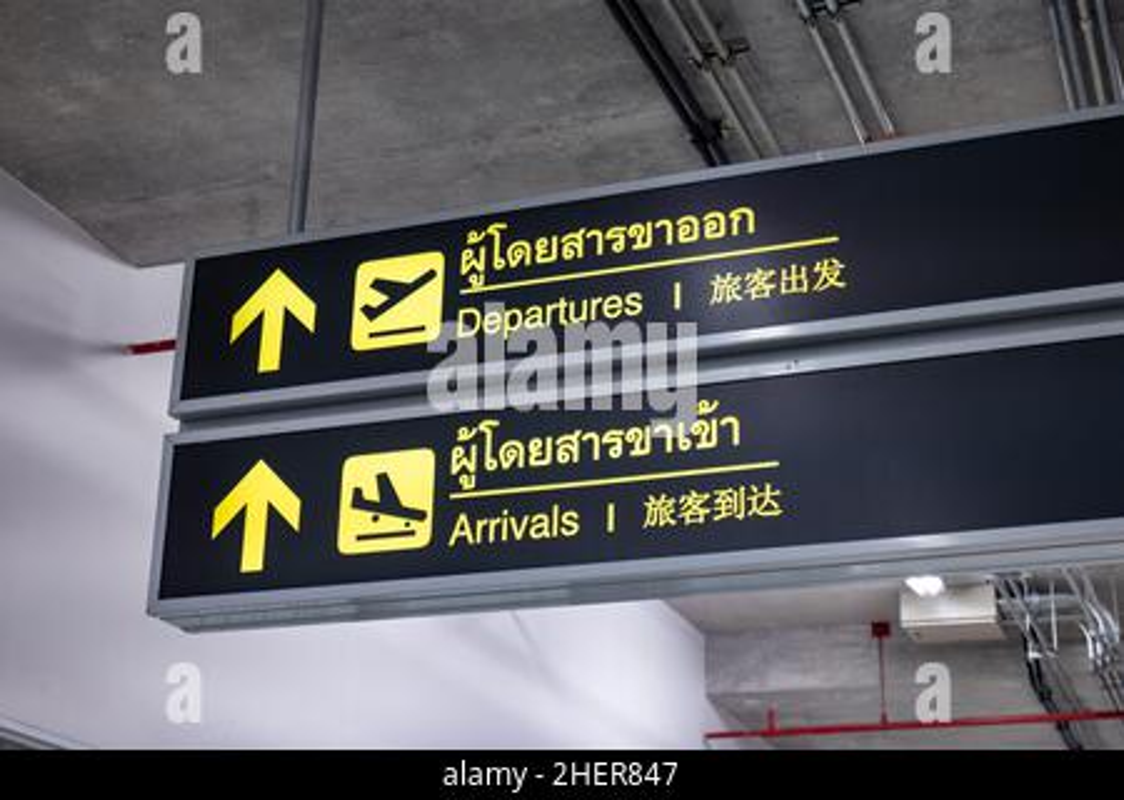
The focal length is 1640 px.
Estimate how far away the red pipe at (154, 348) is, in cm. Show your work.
Opposite edges: (126, 350), (176, 343)
Physical size ≈ 17.9 cm
Apparent size = √((176 − 126)² + (350 − 343)²) = 50 px
Distance = focal length × physical size ÷ apparent size = 1640 × 17.9 ÷ 50 = 587.1 cm
